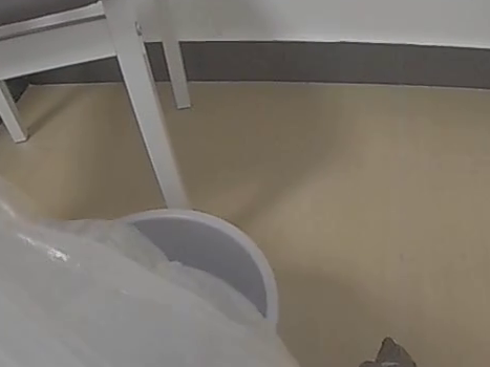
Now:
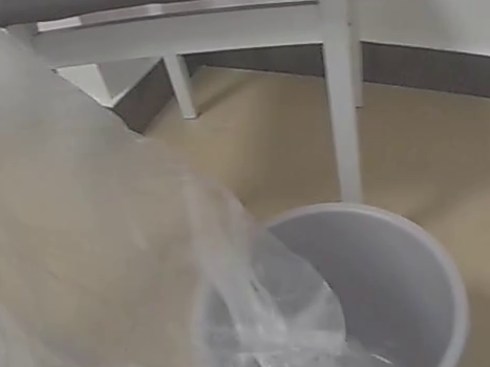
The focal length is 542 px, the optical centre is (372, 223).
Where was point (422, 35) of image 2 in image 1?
[240, 29]
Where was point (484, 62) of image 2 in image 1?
[304, 48]
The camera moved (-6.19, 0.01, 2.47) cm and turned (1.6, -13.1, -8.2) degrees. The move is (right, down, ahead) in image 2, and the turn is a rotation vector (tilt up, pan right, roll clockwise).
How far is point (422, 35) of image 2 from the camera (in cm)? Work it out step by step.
Match in image 1: (240, 29)
Lens distortion: too large to triangulate
Estimated depth ≈ 98.1 cm
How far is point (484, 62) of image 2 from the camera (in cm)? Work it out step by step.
Match in image 1: (304, 48)
Lens distortion: too large to triangulate
Estimated depth ≈ 98.4 cm
